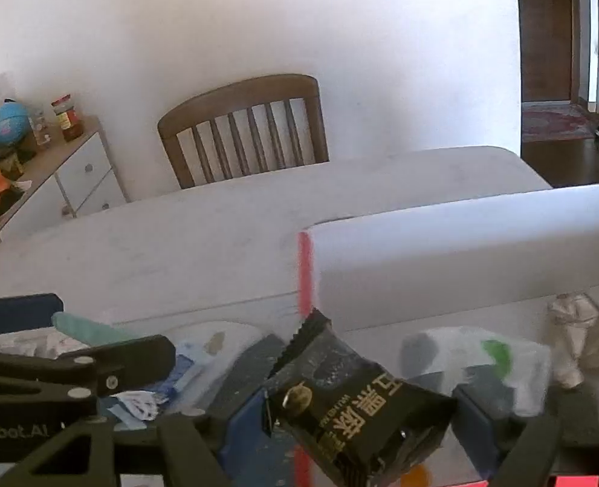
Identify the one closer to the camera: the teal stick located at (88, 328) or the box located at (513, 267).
teal stick
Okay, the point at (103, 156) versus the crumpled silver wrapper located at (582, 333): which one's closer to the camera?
crumpled silver wrapper located at (582, 333)
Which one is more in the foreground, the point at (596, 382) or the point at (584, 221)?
point at (596, 382)
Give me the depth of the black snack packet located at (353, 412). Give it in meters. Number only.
0.117
